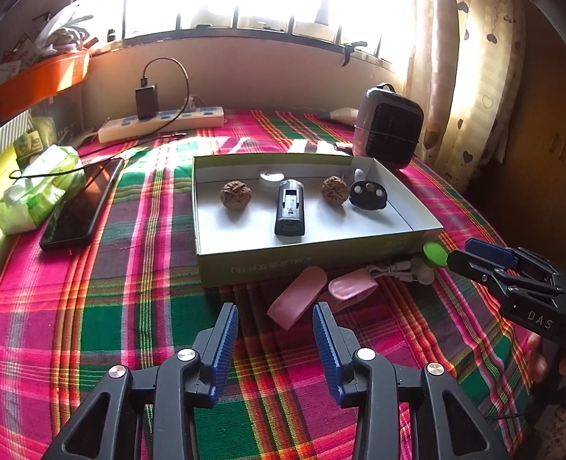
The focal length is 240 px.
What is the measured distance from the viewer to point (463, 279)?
0.701ft

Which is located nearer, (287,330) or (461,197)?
(287,330)

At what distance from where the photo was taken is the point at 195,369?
0.223ft

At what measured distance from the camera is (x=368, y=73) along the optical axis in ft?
1.852

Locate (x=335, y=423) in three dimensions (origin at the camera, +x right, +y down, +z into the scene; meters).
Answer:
(0.033, 0.114, 0.105)

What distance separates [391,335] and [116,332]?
0.201 m

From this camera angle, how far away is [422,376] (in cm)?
6.1

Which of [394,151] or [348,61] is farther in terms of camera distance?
[348,61]

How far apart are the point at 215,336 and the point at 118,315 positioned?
10.3 cm

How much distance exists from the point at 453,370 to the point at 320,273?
0.471ft

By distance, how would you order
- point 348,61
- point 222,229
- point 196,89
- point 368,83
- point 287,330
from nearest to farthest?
1. point 287,330
2. point 222,229
3. point 196,89
4. point 348,61
5. point 368,83

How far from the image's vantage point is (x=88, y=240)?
170mm

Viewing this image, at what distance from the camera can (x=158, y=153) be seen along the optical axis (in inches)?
12.18

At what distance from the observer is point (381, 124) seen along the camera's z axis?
32.4cm

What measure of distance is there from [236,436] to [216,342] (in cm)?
7.1

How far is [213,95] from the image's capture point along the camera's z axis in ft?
1.662

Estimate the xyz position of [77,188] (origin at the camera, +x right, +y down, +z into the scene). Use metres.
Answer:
(-0.263, -0.061, 0.219)

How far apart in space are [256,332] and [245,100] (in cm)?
56.8

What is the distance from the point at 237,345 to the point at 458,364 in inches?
7.17

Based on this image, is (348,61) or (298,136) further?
(348,61)

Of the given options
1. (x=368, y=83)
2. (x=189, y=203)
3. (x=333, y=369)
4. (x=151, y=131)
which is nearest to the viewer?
(x=333, y=369)

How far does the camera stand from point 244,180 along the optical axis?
0.890 ft

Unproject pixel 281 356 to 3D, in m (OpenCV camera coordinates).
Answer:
(0.000, 0.080, 0.135)
